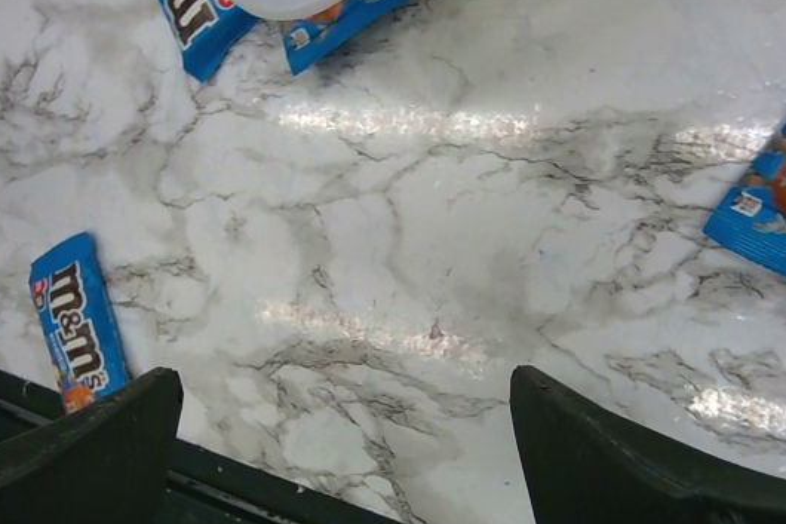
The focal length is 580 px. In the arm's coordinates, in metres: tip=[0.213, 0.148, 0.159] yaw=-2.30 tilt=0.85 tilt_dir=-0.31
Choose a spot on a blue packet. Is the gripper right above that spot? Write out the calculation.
Blue packet: pixel (70, 296)
Where the gripper would land: (480, 311)
Offset right in the picture ~ -0.259 m
Offset up in the picture ~ 0.000 m
Picture right, in the arm's axes = (cos(yaw), sin(yaw)) = (cos(-2.30), sin(-2.30)) = (-0.666, -0.746)
Picture up, in the arm's axes = (-sin(yaw), cos(yaw)) = (0.746, -0.666)
Move = offset right * picture right + offset up * picture up = -0.259 * (-0.666, -0.746) + 0.000 * (0.746, -0.666) = (0.172, 0.193) m
New position = tip + move = (0.213, 0.148) + (0.172, 0.193) = (0.385, 0.341) m
Length of the move = sqrt(0.172**2 + 0.193**2) = 0.259 m
Lined up (within 0.02 m)? 0.259 >= 0.02, so no
